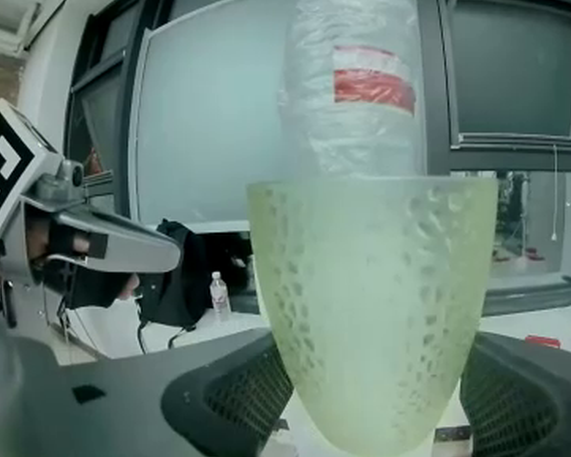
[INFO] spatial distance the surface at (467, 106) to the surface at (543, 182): 0.586 metres
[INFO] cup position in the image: (370, 309)
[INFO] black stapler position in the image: Not found
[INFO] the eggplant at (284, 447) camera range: Not in frame
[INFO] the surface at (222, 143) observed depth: 1.234 metres
